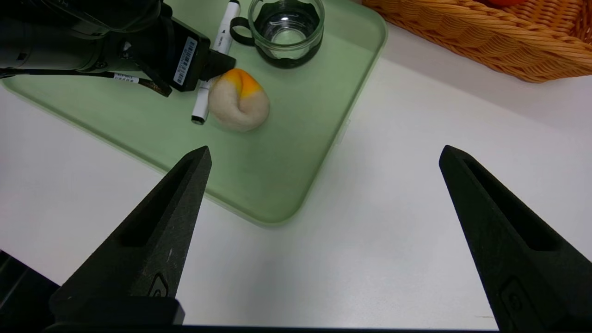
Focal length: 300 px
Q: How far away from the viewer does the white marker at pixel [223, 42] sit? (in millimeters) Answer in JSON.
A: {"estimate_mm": 337}
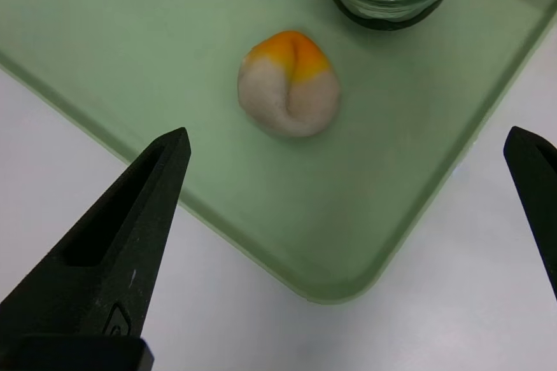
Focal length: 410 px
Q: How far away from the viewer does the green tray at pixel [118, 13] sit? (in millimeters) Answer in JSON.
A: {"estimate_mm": 290}
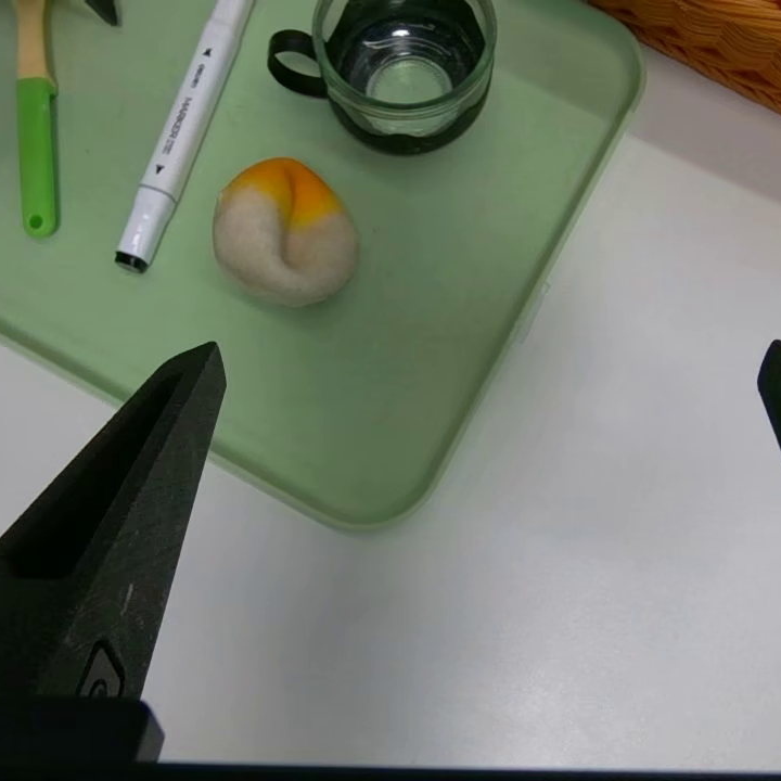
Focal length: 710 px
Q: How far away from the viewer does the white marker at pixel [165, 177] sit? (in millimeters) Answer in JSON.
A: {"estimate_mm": 317}
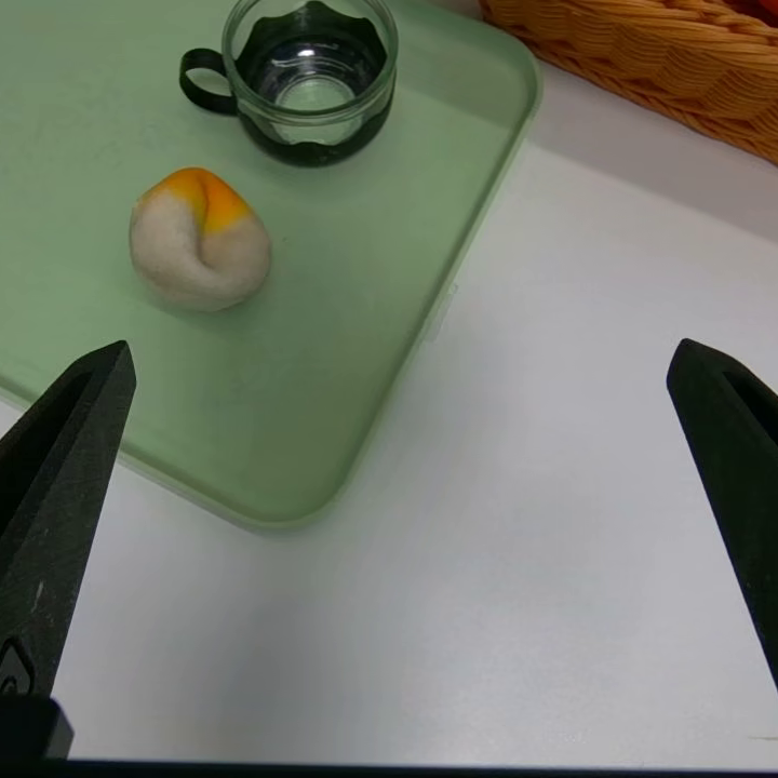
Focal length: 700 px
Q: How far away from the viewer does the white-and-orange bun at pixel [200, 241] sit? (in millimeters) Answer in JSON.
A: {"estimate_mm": 295}
